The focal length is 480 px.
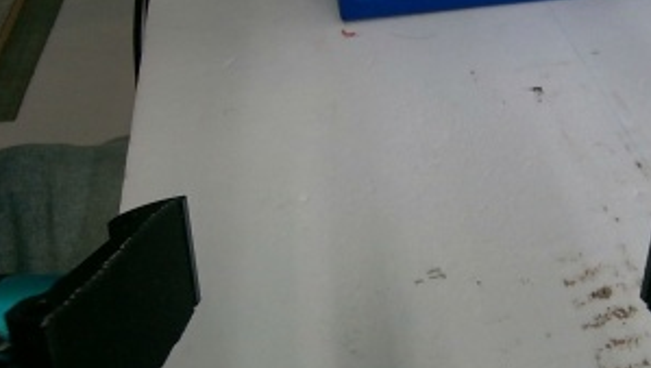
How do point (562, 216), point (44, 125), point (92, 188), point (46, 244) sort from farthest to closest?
point (44, 125) > point (92, 188) > point (46, 244) > point (562, 216)

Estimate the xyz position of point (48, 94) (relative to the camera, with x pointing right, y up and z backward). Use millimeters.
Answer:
(-717, 234, -1296)

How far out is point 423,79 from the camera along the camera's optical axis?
307 mm

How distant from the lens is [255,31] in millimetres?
349

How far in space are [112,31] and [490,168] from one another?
1428 mm

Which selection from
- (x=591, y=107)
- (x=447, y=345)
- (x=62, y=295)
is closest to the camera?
(x=62, y=295)

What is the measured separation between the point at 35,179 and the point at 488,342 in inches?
13.48

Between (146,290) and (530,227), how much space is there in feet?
0.696

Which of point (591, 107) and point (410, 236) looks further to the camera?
point (591, 107)

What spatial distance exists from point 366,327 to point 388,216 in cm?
6.1

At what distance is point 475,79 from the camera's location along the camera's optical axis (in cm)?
30.2

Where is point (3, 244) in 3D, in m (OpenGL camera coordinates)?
(-0.220, -0.042, -0.344)

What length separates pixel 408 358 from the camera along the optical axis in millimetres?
214

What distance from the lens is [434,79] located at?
306mm

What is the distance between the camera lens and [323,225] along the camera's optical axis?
0.256m

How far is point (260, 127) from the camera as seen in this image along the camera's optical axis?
298mm

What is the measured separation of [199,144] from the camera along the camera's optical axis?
0.296m

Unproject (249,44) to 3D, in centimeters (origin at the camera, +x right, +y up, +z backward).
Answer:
(-5.3, 9.9, -34.3)

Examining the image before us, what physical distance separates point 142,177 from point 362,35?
17.4 cm

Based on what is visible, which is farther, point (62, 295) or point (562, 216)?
point (562, 216)

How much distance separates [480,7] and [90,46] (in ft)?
4.378

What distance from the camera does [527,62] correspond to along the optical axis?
1.005ft
